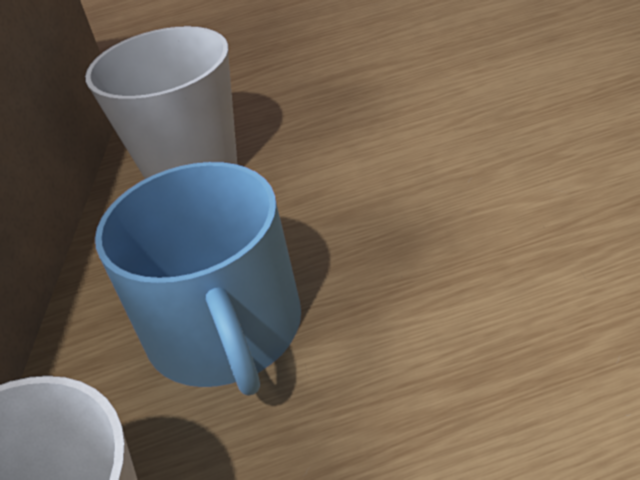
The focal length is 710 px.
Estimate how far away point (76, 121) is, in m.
0.50
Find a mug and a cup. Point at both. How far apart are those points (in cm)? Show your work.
Mug: pixel (191, 240), depth ~ 40.8 cm
Cup: pixel (176, 112), depth ~ 42.8 cm
Offset in the image plane ~ 7.8 cm
Depth offset = 42.8 - 40.8 = 2.0 cm
Distance = sqrt(offset in the image plane**2 + depth offset**2) = sqrt(7.8**2 + 2.0**2) = 8.1 cm
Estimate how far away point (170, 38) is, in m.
0.48
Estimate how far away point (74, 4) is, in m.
0.52
